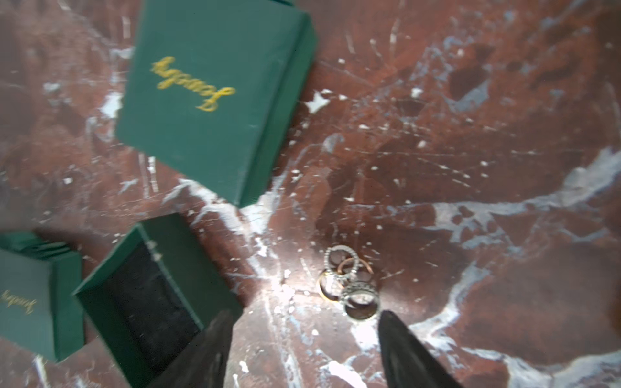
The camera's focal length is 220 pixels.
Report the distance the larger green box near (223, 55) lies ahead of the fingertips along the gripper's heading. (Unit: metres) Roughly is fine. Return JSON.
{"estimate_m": 0.05}
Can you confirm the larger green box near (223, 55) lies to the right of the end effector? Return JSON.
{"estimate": false}
